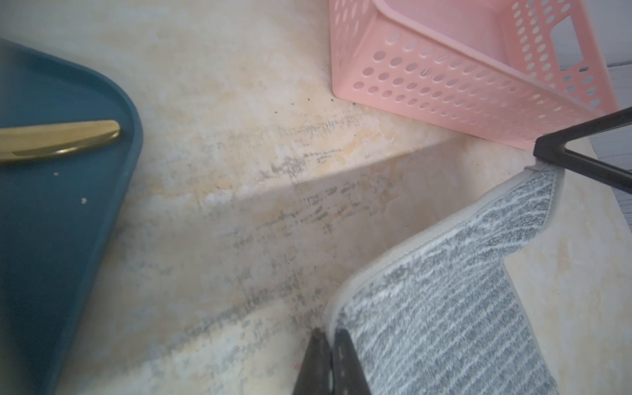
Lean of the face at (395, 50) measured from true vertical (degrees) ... 6°
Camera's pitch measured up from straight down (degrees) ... 26°
